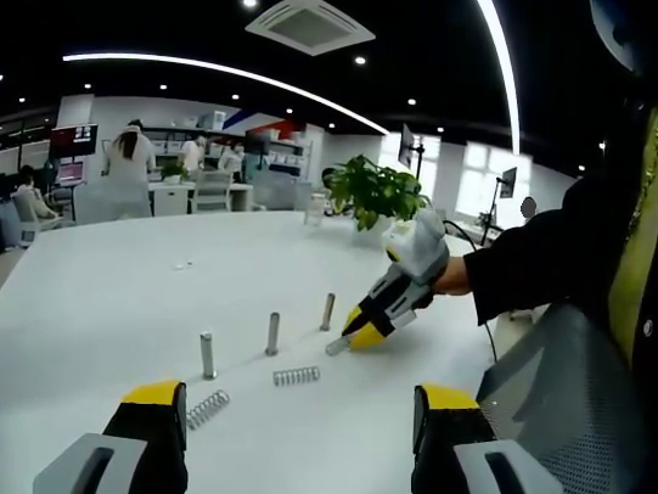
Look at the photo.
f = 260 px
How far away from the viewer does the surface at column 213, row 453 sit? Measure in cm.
14.7 centimeters
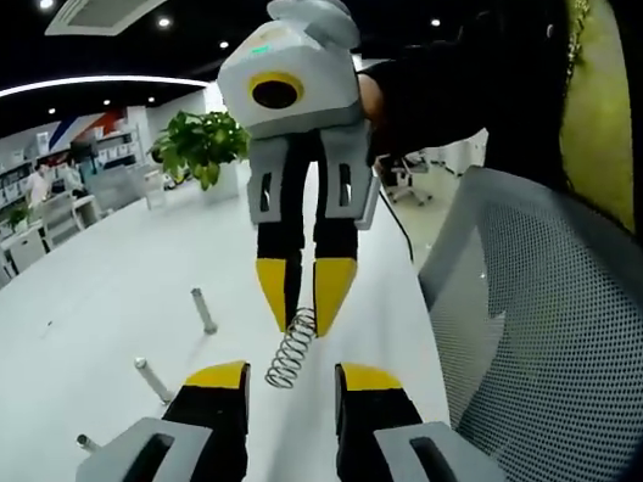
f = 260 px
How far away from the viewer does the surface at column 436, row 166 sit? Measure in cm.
494.2 centimeters
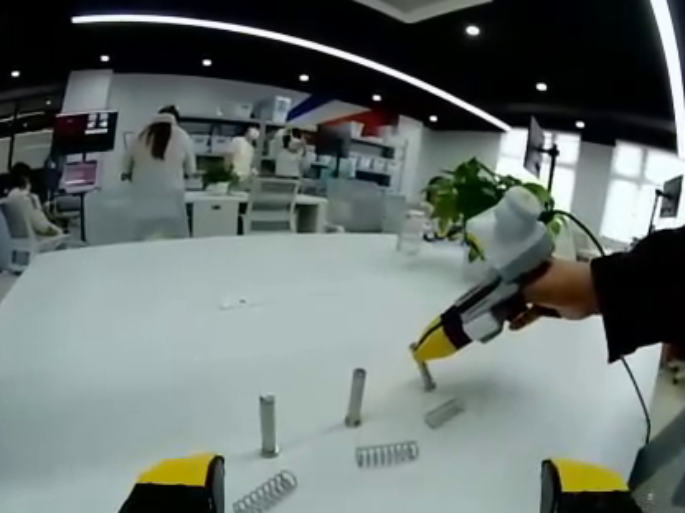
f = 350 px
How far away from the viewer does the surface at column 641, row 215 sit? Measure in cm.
379.1 centimeters
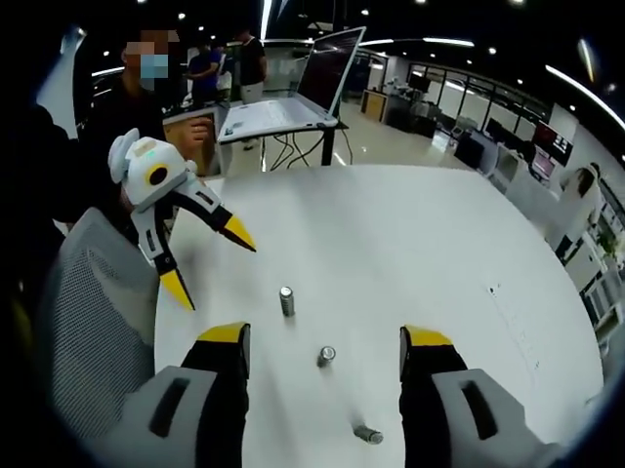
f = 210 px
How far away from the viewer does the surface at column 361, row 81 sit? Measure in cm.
422.3 centimeters
